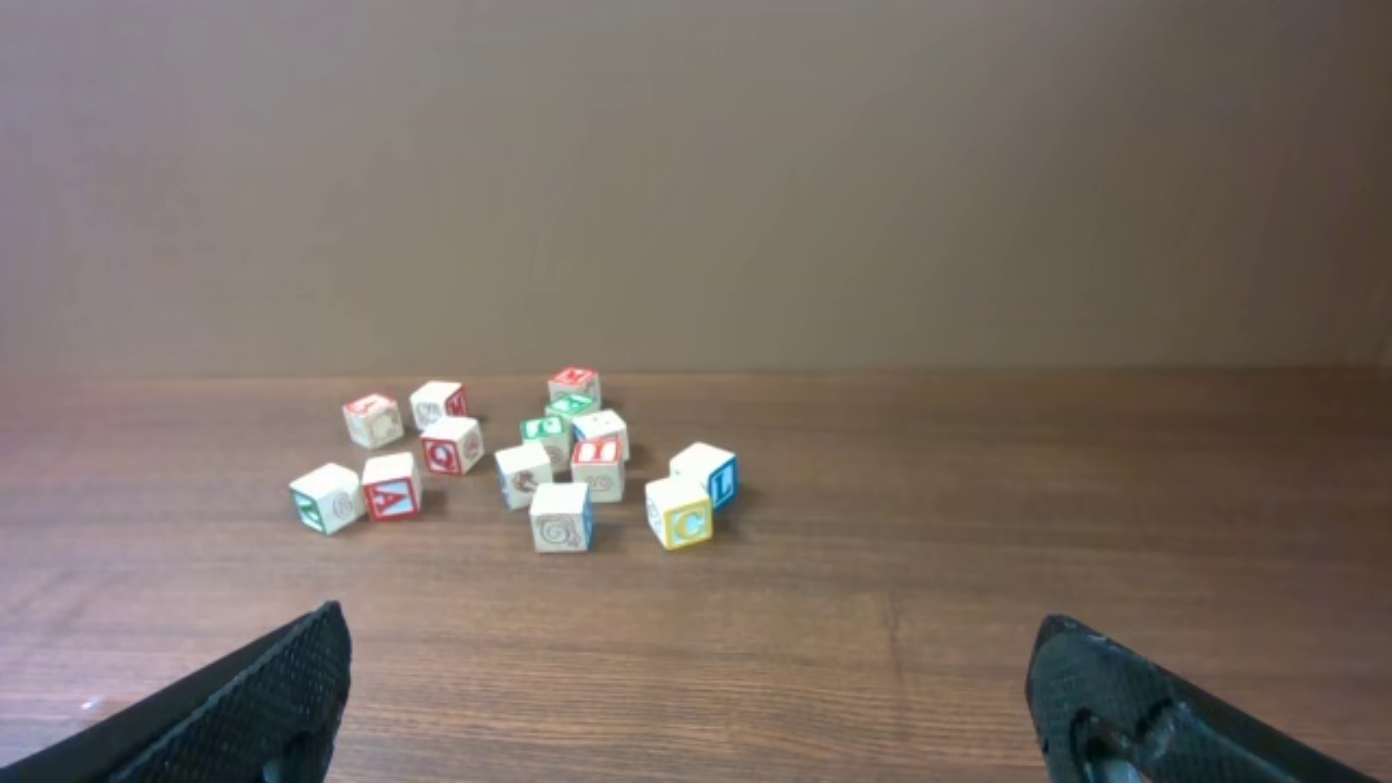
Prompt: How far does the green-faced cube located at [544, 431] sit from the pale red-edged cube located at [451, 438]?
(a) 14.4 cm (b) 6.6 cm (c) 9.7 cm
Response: b

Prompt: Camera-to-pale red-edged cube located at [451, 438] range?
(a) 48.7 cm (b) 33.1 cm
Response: a

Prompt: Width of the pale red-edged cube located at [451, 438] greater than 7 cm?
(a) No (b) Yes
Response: a

